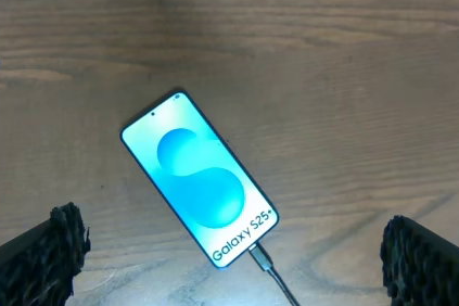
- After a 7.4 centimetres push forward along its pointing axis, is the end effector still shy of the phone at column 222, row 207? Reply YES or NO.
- YES.
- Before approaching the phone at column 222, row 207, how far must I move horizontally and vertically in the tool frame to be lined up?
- Left 1.0 centimetres, down 14.6 centimetres.
